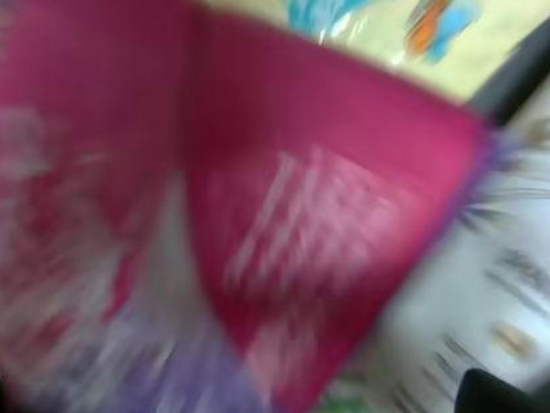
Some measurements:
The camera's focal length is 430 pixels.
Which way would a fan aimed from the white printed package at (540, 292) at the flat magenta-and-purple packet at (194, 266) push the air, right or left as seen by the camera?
left
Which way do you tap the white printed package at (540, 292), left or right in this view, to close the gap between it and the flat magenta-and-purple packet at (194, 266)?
left
